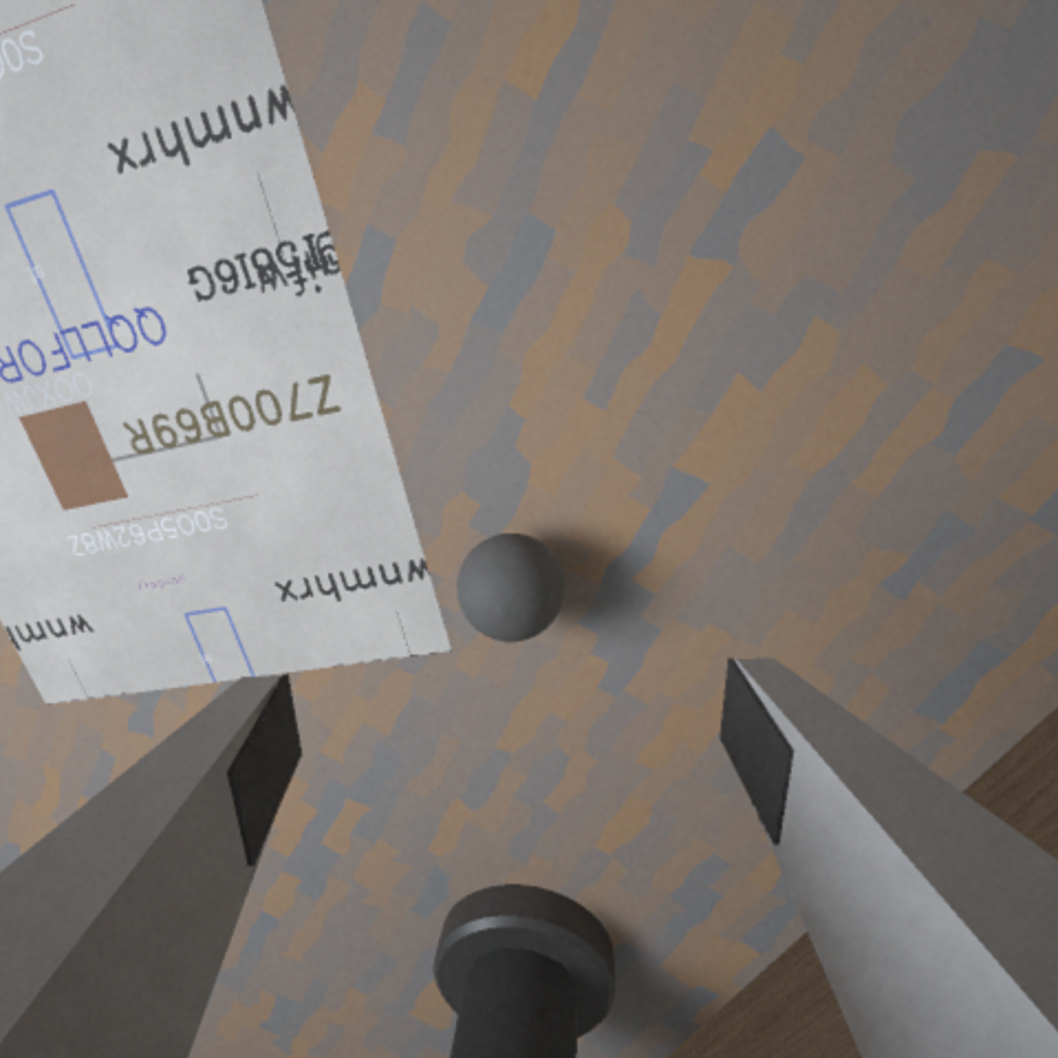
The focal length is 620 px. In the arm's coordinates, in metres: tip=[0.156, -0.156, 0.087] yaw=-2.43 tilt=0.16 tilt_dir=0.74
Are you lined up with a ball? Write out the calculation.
Ball: at (510, 587)
Where the gripper would land: (559, 485)
Gap right in the picture ≈ -0.014 m
Gap up in the picture ≈ -0.024 m
Picture right, in the arm's axes = (cos(yaw), sin(yaw)) = (cos(-2.43), sin(-2.43)) = (-0.757, -0.653)
Picture up, in the arm's axes = (-sin(yaw), cos(yaw)) = (0.653, -0.757)
Move = gap right × picture right + gap up × picture up = -0.014 × (-0.757, -0.653) + (-0.024) × (0.653, -0.757) = (-0.005, 0.027) m
New position = tip + move = (0.156, -0.156) + (-0.005, 0.027) = (0.151, -0.129) m
Length of the move = √((-0.005)² + 0.027²) = 0.027 m
Lined up (within 0.02 m)? 0.027 ≥ 0.02, so no
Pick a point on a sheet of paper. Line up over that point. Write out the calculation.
Sheet of paper: at (113, 333)
Where the gripper would land: (559, 485)
Gap right in the picture ≈ -0.169 m
Gap up in the picture ≈ 0.057 m
Picture right, in the arm's axes = (cos(yaw), sin(yaw)) = (cos(-2.43), sin(-2.43)) = (-0.757, -0.653)
Picture up, in the arm's axes = (-sin(yaw), cos(yaw)) = (0.653, -0.757)
Move = gap right × picture right + gap up × picture up = -0.169 × (-0.757, -0.653) + 0.057 × (0.653, -0.757) = (0.165, 0.067) m
New position = tip + move = (0.156, -0.156) + (0.165, 0.067) = (0.321, -0.089) m
Length of the move = √(0.165² + 0.067²) = 0.178 m
Already lined up (within 0.02 m)? 0.178 ≥ 0.02, so no
